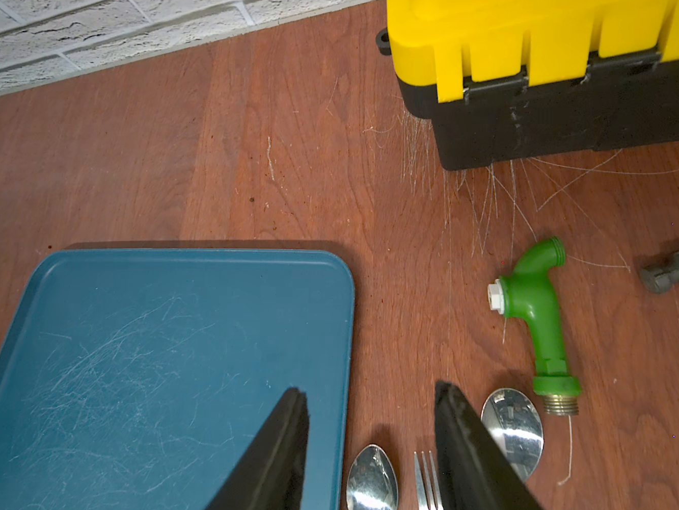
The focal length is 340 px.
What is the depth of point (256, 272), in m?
0.314
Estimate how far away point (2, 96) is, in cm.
55.2
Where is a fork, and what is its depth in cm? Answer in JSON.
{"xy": [429, 499], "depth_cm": 22.1}
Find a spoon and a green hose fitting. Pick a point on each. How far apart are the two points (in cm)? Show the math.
Spoon: pixel (371, 484), depth ≈ 22.0 cm
Green hose fitting: pixel (520, 292), depth ≈ 22.5 cm
Difference in the image plane ≈ 15.0 cm
Depth difference = 22.5 − 22.0 = 0.5 cm
Distance = √(difference in the image plane² + depth difference²) = √(15.0² + 0.5²) = 15.0 cm
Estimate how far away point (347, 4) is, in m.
0.419
